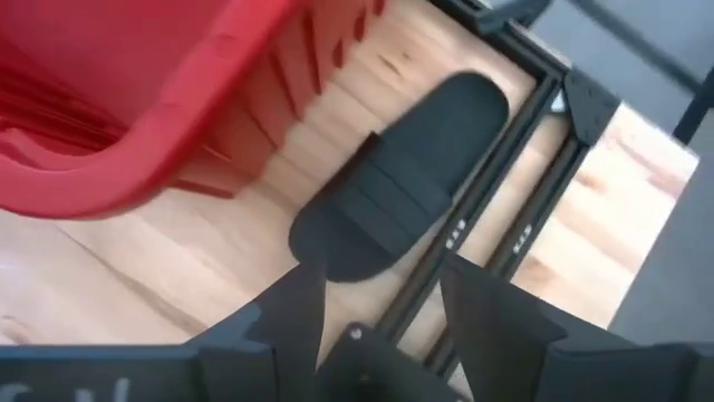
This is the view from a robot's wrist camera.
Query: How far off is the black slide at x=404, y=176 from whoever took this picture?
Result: 282 mm
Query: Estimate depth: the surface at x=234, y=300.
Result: 317 mm
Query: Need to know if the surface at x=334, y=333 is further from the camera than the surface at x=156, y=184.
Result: Yes
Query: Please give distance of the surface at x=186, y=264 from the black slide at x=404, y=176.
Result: 203 mm
